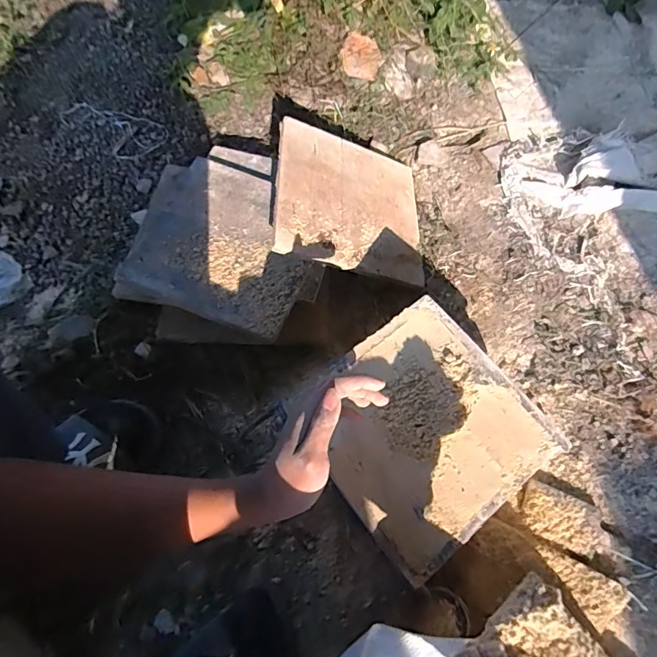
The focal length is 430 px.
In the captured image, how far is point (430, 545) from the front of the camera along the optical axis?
0.439 metres

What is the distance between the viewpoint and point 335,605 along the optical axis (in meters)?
0.536

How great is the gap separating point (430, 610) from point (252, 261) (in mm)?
479

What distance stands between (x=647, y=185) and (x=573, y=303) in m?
0.285

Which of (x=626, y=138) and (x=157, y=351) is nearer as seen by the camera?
(x=157, y=351)

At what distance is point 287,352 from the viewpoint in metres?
0.647

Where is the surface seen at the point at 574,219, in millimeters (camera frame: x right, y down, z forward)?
(433, -192, 739)

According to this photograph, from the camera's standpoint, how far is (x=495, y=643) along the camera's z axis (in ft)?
0.988

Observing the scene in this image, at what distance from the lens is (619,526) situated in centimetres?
55.7

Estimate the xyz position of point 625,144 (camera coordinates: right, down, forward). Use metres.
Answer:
(0.515, -0.321, 0.721)

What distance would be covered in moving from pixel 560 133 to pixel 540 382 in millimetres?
510

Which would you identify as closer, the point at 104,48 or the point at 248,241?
the point at 248,241

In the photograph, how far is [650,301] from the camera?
678 millimetres

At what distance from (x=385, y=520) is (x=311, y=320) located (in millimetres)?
293

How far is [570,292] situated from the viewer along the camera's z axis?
687mm

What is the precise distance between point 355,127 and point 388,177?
6.15 inches

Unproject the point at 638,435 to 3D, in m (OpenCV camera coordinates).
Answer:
(0.434, 0.149, 0.598)

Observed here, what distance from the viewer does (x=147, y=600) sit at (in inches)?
20.93

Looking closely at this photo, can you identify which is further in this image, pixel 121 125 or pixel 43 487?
pixel 121 125

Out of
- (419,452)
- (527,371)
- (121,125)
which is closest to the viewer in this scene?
(419,452)

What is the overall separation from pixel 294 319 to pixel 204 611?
378mm

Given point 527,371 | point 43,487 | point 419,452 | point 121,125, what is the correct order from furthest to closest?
point 121,125
point 527,371
point 419,452
point 43,487

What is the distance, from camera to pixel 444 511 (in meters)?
0.451
